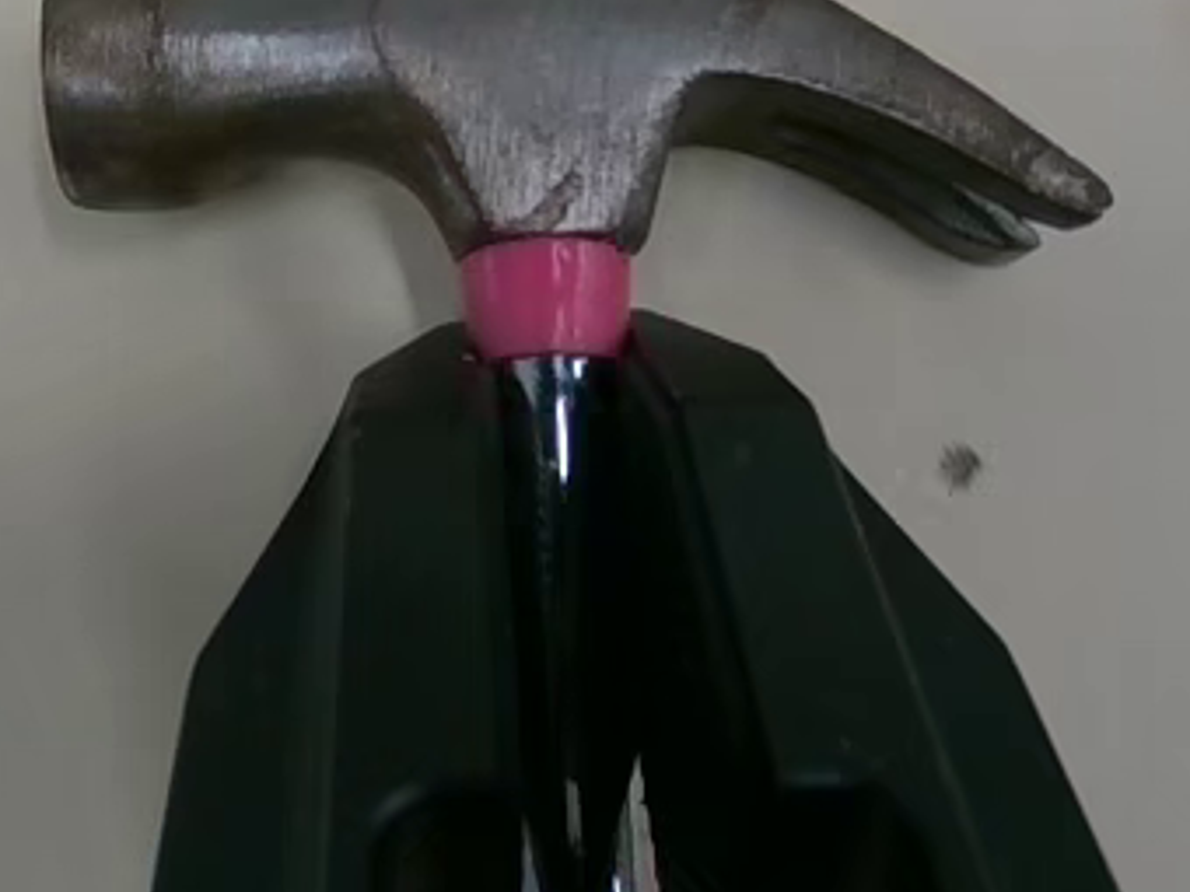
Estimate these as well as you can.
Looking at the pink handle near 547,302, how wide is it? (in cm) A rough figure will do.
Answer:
about 1 cm
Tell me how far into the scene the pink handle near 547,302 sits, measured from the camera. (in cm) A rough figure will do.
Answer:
about 9 cm
